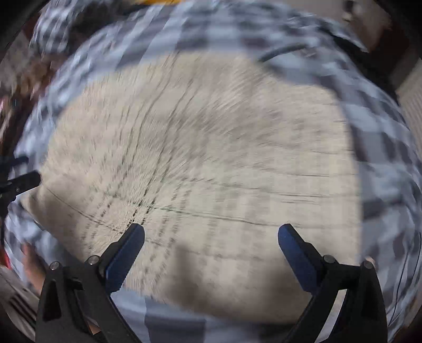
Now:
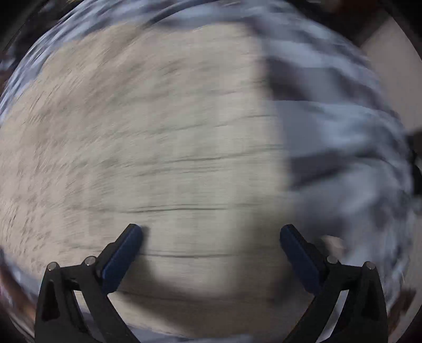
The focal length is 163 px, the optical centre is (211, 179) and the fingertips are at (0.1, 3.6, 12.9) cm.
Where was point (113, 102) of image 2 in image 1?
[259, 139]
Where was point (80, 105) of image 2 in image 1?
[227, 129]
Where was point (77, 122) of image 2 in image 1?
[222, 144]
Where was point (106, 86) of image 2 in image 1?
[253, 122]
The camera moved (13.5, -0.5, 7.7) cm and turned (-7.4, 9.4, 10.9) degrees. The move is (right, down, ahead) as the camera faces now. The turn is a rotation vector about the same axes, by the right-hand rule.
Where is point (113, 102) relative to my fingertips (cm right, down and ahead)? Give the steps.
In image 1: (259, 139)
Lens distortion: too large to triangulate
Estimated depth ~ 16.5 cm
Right of the camera ~ -12.6 cm
Down from the camera ~ -9.9 cm
From the fingertips = (right, down, depth) - fingertips = (-12.6, -9.9, 16.5) - (0.1, 3.6, 12.9) = (-12.7, -13.5, 3.6) cm
Between the fingers? no
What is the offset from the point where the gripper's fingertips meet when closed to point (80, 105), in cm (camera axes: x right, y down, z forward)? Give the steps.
In image 1: (227, 129)
Lens distortion: too large to triangulate
Estimated depth ~ 16.8 cm
Right of the camera ~ -19.9 cm
Down from the camera ~ -11.3 cm
From the fingertips = (right, down, depth) - fingertips = (-19.9, -11.3, 16.8) - (0.1, 3.6, 12.9) = (-20.0, -14.9, 3.9) cm
Between the fingers? no
